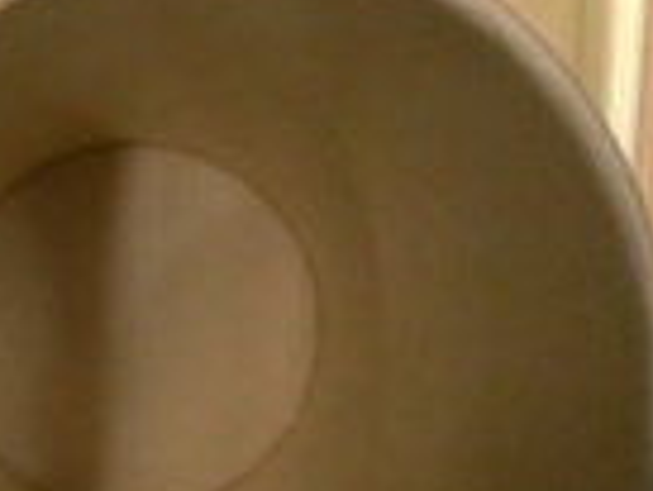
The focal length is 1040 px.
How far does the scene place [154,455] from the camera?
139mm

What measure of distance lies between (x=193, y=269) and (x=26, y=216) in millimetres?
23

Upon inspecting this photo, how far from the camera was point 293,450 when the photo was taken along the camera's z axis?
0.135 meters

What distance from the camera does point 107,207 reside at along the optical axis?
13.4 centimetres

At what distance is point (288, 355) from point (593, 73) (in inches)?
4.72

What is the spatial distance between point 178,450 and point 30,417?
2.1 centimetres

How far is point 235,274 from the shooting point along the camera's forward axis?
0.454ft

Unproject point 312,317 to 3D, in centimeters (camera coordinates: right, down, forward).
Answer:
(-0.2, 1.0, 14.2)

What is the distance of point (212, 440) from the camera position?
0.141 m

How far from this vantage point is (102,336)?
13.5 cm

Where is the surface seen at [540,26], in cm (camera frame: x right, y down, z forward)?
(4.5, -4.7, 25.3)

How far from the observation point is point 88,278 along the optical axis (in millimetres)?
134

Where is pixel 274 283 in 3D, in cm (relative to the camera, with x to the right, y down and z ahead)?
(-0.7, 0.5, 14.0)

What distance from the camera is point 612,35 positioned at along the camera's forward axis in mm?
233

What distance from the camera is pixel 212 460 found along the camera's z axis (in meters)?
0.141
